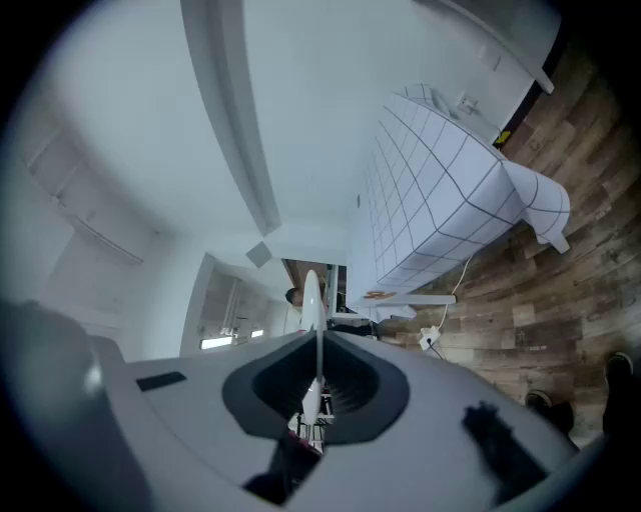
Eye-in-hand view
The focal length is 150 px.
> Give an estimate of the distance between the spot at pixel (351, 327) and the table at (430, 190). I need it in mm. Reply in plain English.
Between the spot at pixel (351, 327) and the table at (430, 190), the distance is 2077 mm.
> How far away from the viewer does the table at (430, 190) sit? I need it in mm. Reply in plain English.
The table at (430, 190) lies at roughly 222 mm from the camera.
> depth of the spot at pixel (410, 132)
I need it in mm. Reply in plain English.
From where the picture was taken, the spot at pixel (410, 132) is about 275 mm away.
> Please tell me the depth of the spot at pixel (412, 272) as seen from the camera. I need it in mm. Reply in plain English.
The spot at pixel (412, 272) appears at a camera distance of 334 mm.
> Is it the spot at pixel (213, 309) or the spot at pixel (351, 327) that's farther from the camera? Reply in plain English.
Between the spot at pixel (213, 309) and the spot at pixel (351, 327), the one lying at greater depth is the spot at pixel (213, 309).
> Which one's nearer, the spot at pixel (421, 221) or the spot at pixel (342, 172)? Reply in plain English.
Of the spot at pixel (421, 221) and the spot at pixel (342, 172), the shallower in depth is the spot at pixel (421, 221).
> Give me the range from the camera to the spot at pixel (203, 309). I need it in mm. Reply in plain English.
Seen from the camera, the spot at pixel (203, 309) lies at a depth of 2467 mm.
